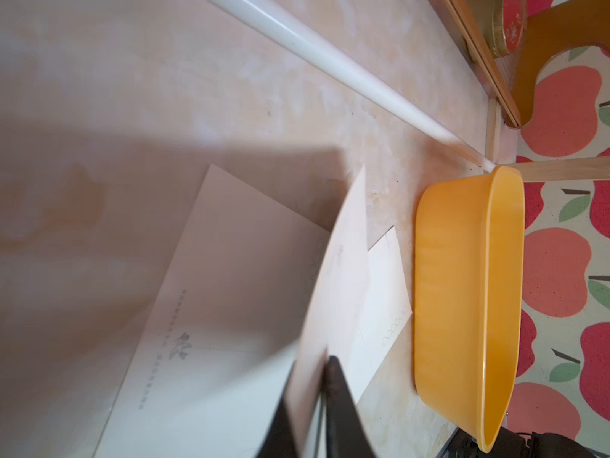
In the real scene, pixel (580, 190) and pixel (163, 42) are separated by 31.0 in, point to point.
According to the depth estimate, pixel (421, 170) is 10.1 in from the camera.
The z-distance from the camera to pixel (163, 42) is 4.0 in.
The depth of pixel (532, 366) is 23.4 in.
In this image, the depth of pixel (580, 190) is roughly 21.2 in.
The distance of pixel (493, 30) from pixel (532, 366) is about 26.8 in.
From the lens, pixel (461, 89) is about 12.5 in away.
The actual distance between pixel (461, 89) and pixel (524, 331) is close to 23.3 in.
